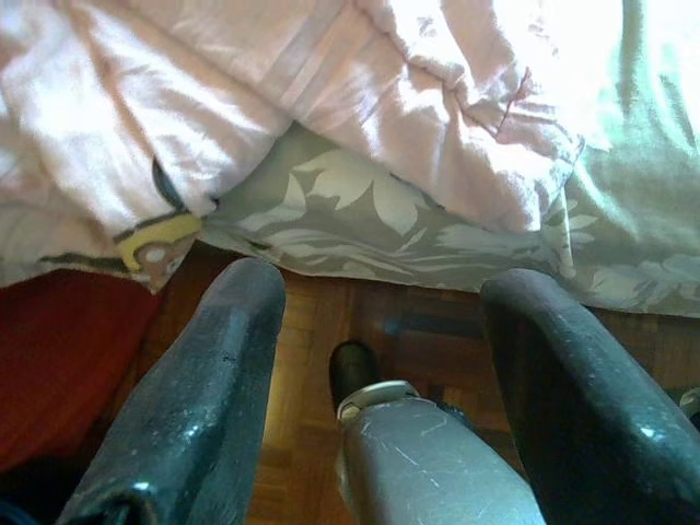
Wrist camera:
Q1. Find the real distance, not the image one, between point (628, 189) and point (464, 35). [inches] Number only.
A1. 5.3

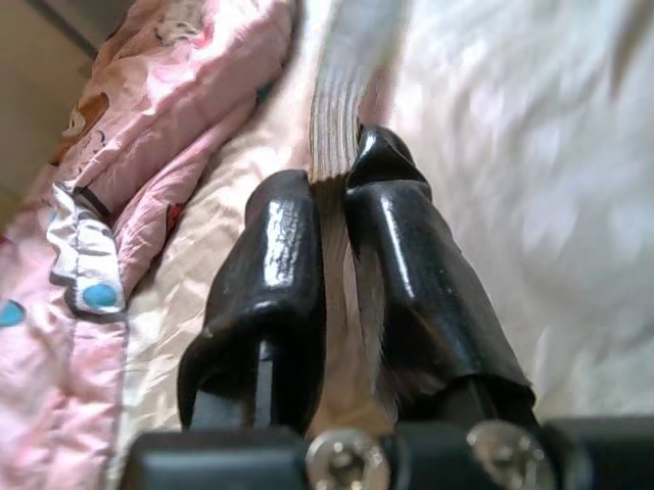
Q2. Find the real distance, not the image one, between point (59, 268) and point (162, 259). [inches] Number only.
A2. 4.0

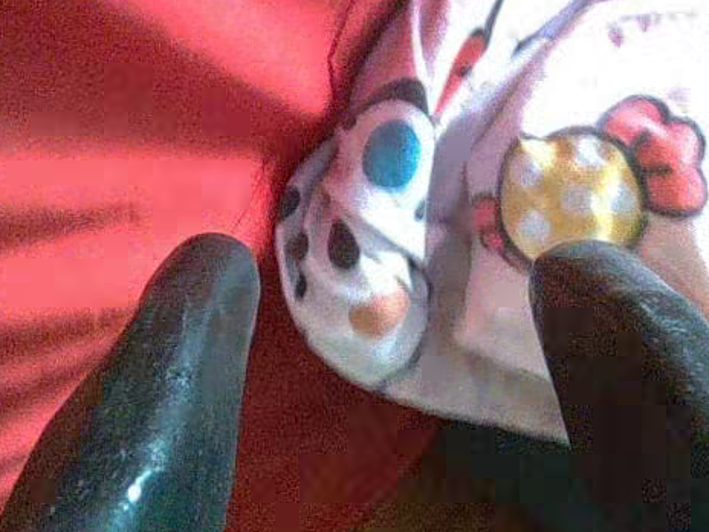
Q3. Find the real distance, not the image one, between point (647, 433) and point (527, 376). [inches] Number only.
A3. 10.0

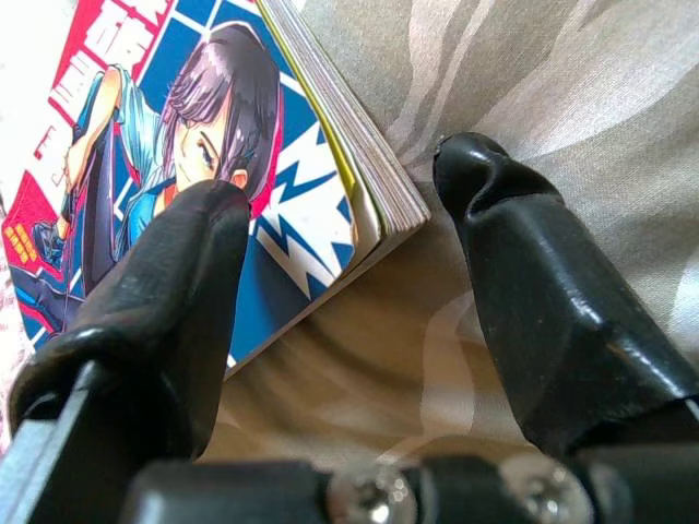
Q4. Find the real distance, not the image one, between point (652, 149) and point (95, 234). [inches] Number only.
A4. 6.6

